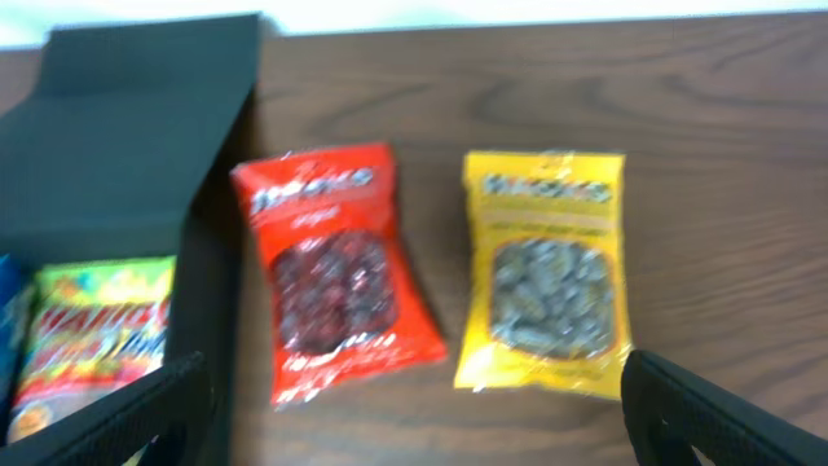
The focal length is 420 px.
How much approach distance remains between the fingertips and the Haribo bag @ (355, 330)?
5.6 inches
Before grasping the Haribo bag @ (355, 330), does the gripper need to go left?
yes
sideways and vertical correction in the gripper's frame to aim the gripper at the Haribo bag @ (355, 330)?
left by 1.4 inches / down by 3.8 inches
